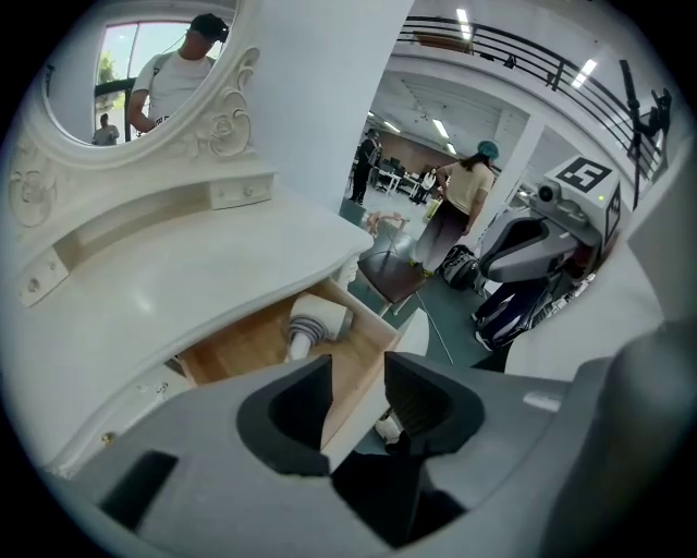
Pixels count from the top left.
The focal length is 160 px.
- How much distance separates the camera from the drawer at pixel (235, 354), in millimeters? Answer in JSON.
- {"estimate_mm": 260}
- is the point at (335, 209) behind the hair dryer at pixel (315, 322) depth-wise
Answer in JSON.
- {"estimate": true}
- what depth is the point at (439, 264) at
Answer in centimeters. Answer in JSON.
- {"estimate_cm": 175.2}
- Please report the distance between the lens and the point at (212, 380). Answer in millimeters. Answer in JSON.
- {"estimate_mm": 208}
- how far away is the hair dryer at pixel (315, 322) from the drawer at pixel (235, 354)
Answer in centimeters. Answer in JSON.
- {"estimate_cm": 17.0}
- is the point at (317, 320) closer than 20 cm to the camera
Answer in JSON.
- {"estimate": false}
